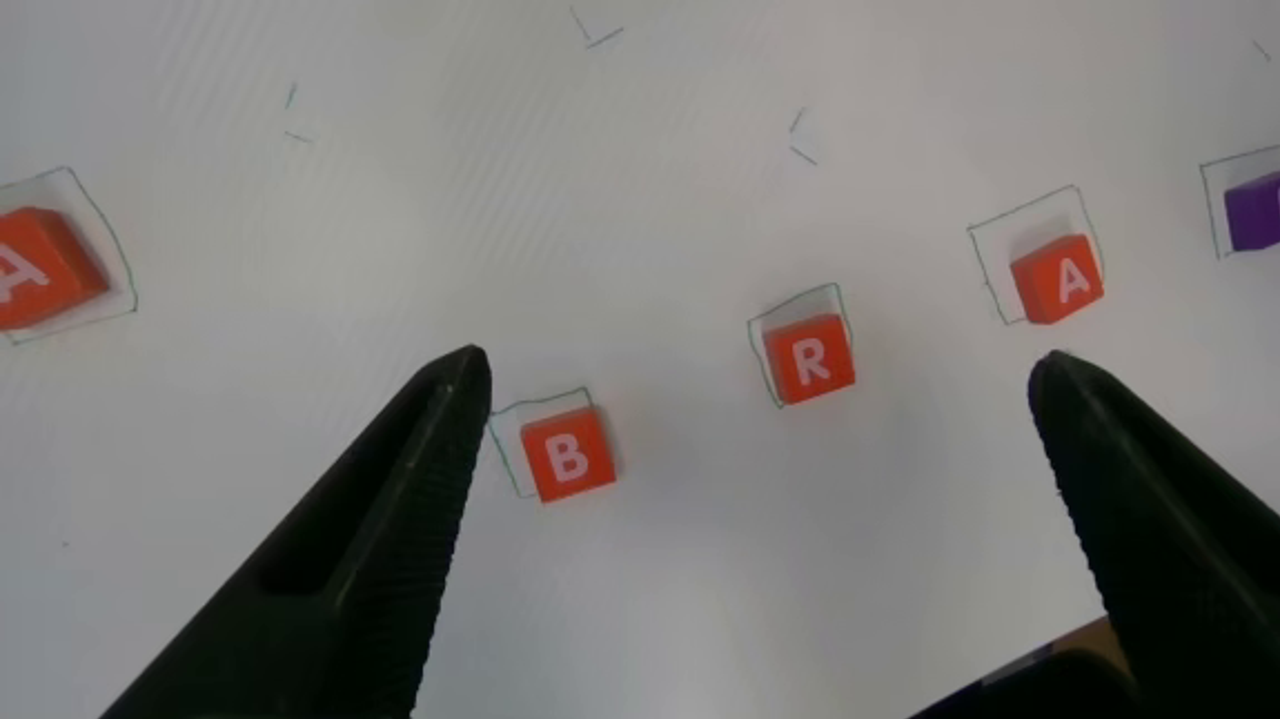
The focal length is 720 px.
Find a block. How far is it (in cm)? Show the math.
Position in the image: (566, 444)
Edges: (556, 415), (580, 494)
Size in the image = √((580 - 556)² + (494 - 415)²) = 83 px
Real size ≈ 3.1 cm
Depth = focal length · real size / size in the image = 720 · 3.1 / 83 = 26.9 cm
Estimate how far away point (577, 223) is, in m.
0.273
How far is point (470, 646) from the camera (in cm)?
28.8
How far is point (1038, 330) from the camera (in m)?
0.323
